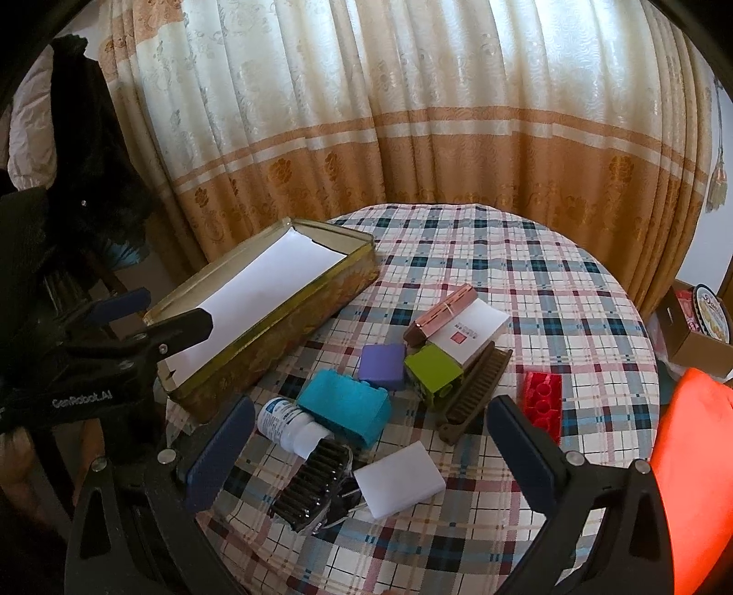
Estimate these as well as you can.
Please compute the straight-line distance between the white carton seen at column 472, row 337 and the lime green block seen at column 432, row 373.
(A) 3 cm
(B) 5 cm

B

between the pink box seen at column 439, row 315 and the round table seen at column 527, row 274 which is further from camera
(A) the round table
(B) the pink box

A

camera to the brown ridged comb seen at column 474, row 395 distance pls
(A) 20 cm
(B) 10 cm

A

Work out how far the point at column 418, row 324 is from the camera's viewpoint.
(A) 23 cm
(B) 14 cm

A

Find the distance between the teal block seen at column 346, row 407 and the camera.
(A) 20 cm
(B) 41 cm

A

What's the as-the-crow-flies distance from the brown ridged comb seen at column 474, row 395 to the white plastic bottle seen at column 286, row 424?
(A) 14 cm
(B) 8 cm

A

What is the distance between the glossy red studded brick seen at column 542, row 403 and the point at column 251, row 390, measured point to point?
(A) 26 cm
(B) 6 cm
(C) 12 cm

A

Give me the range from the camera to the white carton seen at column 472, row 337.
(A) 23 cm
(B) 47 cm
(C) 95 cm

A

